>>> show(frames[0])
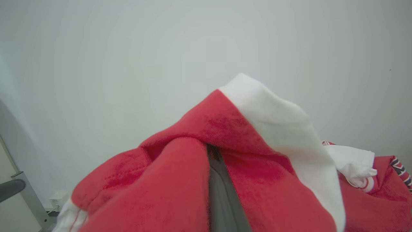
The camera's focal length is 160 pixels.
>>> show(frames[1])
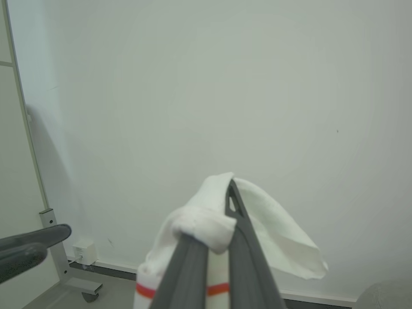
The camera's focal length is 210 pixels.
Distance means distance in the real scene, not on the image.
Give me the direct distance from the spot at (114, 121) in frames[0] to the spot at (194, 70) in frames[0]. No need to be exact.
41 cm

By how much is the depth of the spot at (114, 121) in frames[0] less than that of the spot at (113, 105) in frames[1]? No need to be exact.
10 cm

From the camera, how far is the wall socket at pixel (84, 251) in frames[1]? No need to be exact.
94 cm

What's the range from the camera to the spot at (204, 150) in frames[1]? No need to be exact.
68 cm

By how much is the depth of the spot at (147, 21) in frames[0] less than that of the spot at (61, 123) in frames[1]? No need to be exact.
36 cm

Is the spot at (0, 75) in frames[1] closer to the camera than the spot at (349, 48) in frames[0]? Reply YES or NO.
NO

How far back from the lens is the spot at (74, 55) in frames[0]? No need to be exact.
61 cm

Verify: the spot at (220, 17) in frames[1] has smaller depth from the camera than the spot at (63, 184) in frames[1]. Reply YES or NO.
YES

